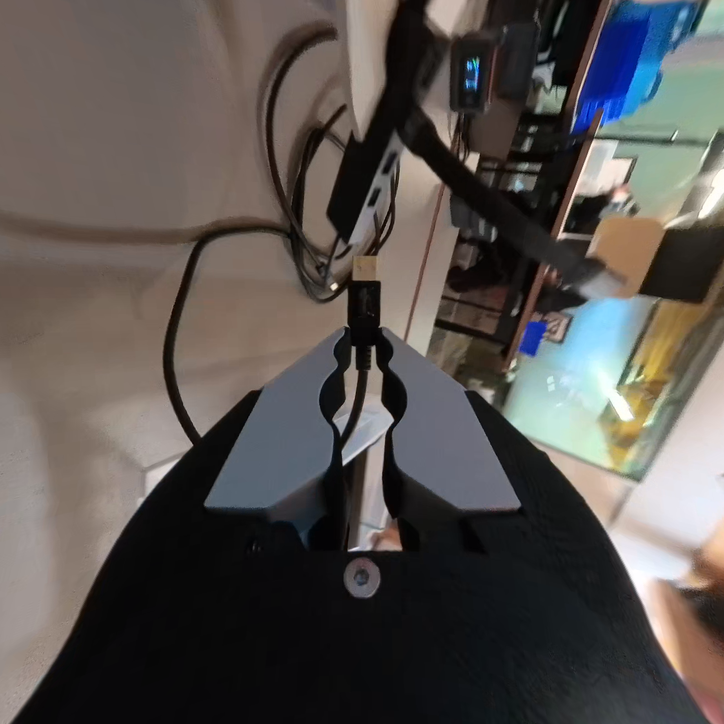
Tell me the distance between the camera and the surface at (517, 415). [metres] A rough figure will do. Answer: 3.9 m, roughly.
I'd like the distance from the camera to the surface at (298, 40). [metres] A rough figure will do. Answer: Roughly 0.2 m from the viewpoint.
what is distance of the surface at (581, 308) to the camera
[metres] A rough figure will do. Answer: Looks like 3.4 m.
Let me check the distance from the surface at (659, 525) to the surface at (298, 40). [metres] A rough figure will do. Answer: It's about 4.9 m.
The surface at (659, 525) is how far from the camera, in metres? A rough figure will do. Answer: The camera is 3.4 m from the surface at (659, 525).
Length of the straight line joining the surface at (95, 277) and the surface at (517, 415), in metres? A rough figure will do. Answer: Around 4.3 m, point to point.
